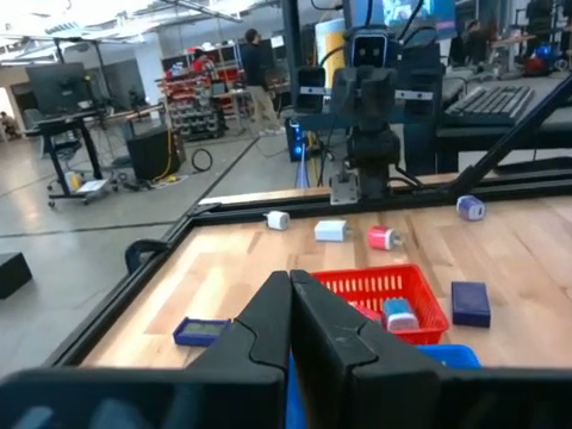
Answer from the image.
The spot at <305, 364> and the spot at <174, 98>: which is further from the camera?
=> The spot at <174, 98>
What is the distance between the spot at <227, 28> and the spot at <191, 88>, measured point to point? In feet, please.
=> 3.0 ft
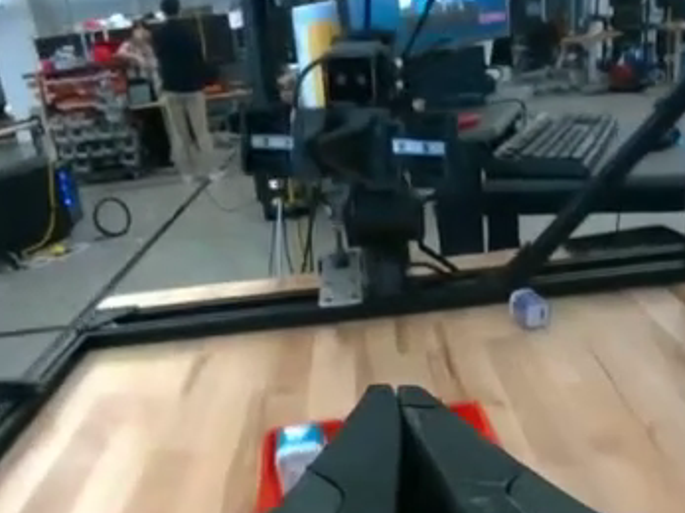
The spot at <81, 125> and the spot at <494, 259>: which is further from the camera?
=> The spot at <81, 125>
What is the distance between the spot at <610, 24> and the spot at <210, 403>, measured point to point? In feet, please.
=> 15.5 ft
